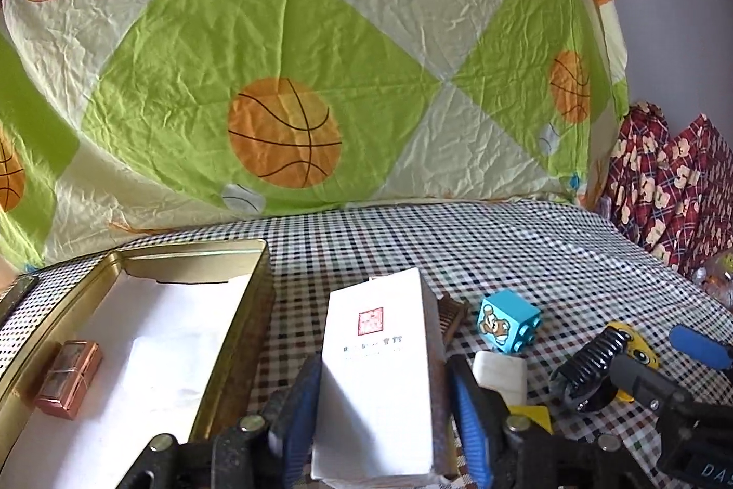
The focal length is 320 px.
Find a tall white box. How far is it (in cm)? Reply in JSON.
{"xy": [383, 432], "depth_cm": 8.7}
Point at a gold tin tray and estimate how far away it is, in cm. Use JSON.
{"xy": [213, 260], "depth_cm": 27.6}
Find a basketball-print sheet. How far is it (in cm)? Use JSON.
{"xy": [164, 77], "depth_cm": 26.6}
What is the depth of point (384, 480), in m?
0.083
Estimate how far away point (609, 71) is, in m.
0.495
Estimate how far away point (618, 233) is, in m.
0.503
